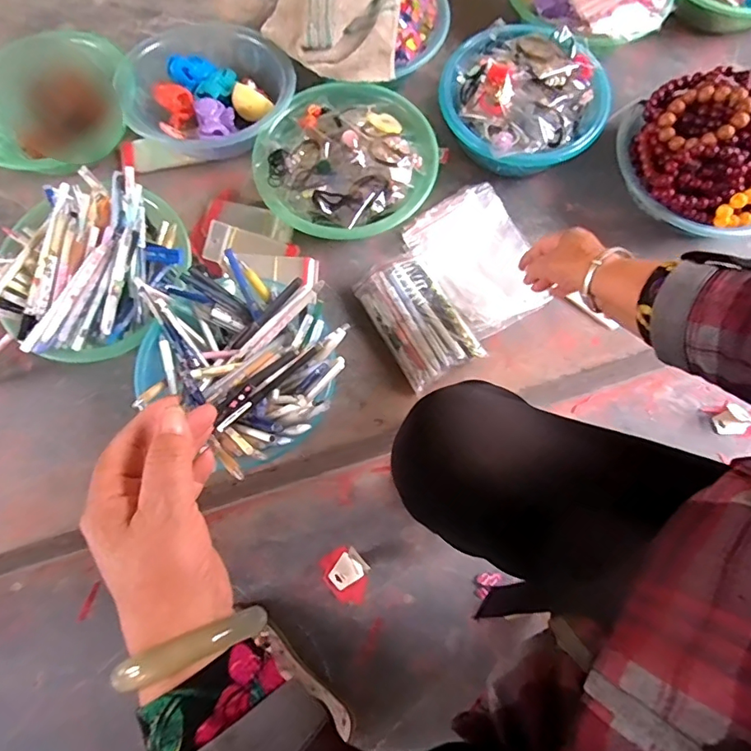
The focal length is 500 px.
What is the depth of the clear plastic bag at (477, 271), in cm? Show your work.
Endpoints: (440, 202), (514, 322)
Actual size ~ 19.0 cm
Size in pixels = sqrt((514 - 440)**2 + (322 - 202)**2) = 141 px
Distance from the camera = focal length * actual size / size in pixels = 500 * 19.0 / 141 = 67.4 cm
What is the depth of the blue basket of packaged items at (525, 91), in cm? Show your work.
Endpoints: (437, 100), (611, 100)
Actual size ~ 24.3 cm
Size in pixels = 611 - 437 = 174 px
Distance from the camera = focal length * actual size / size in pixels = 500 * 24.3 / 174 = 69.8 cm
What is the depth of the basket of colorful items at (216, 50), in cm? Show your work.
Endpoints: (115, 86), (296, 86)
Actual size ~ 26.2 cm
Size in pixels = 296 - 115 = 181 px
Distance from the camera = focal length * actual size / size in pixels = 500 * 26.2 / 181 = 72.4 cm
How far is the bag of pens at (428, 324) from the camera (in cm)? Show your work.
Endpoints: (384, 263), (449, 370)
Actual size ~ 16.0 cm
Size in pixels = sqrt((449 - 384)**2 + (370 - 263)**2) = 125 px
Distance from the camera = focal length * actual size / size in pixels = 500 * 16.0 / 125 = 64.0 cm
